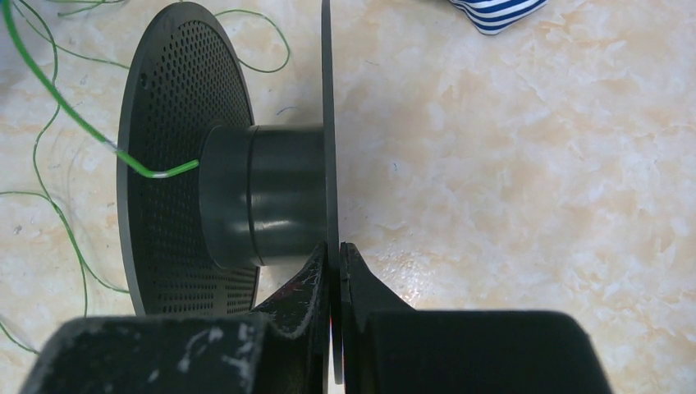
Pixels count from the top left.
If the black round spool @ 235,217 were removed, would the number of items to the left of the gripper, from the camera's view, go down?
Yes
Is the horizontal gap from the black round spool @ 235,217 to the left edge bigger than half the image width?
No
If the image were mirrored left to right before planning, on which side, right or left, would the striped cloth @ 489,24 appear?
Left
